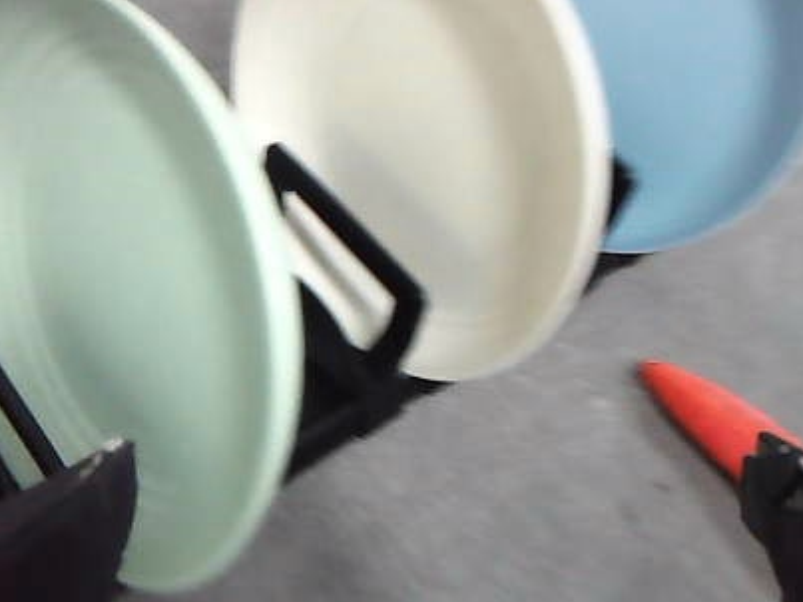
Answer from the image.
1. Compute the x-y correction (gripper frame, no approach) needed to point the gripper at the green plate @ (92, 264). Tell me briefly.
Move 13.0 centimetres left and 3.9 centimetres down.
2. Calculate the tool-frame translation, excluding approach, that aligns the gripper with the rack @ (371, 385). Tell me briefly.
Move the gripper 3.2 centimetres left and 10.9 centimetres down.
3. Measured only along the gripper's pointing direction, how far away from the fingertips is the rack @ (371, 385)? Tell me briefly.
24.2 centimetres forward.
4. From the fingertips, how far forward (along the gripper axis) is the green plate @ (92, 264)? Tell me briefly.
Looks like 20.3 centimetres.
